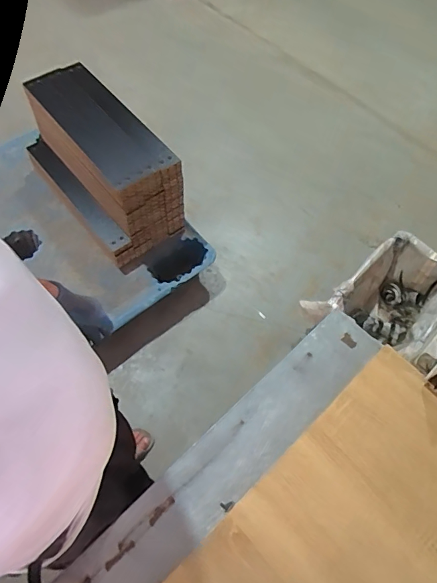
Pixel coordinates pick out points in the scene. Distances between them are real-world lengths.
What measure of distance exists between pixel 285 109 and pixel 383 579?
6.565 feet

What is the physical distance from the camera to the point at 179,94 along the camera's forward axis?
2128 millimetres

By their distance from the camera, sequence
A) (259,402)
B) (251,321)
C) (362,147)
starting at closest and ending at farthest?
1. (259,402)
2. (251,321)
3. (362,147)

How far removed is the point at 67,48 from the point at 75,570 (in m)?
2.423

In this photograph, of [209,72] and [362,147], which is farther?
[209,72]

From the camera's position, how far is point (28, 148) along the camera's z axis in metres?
1.630

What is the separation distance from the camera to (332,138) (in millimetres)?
1983

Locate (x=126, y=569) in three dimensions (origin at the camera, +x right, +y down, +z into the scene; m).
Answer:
(-0.125, 0.378, 0.564)

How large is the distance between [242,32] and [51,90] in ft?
4.863

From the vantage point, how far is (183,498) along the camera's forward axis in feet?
1.981

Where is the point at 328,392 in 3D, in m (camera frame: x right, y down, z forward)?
(0.182, 0.166, 0.684)

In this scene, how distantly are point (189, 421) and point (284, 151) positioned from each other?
1.313 metres

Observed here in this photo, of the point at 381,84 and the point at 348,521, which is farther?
the point at 381,84

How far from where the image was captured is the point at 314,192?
184.8 cm

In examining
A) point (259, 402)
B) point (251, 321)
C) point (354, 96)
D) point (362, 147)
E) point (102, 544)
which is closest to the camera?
point (102, 544)

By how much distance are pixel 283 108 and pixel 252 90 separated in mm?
218

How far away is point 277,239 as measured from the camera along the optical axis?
1736mm

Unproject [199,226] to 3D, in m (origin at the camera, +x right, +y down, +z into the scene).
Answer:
(-0.081, -0.277, 1.757)

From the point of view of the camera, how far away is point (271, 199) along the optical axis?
1826 mm

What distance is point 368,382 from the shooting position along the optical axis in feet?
2.254

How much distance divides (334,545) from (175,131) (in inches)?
73.74

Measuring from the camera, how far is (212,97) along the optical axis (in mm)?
2127

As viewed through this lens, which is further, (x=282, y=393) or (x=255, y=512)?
(x=282, y=393)
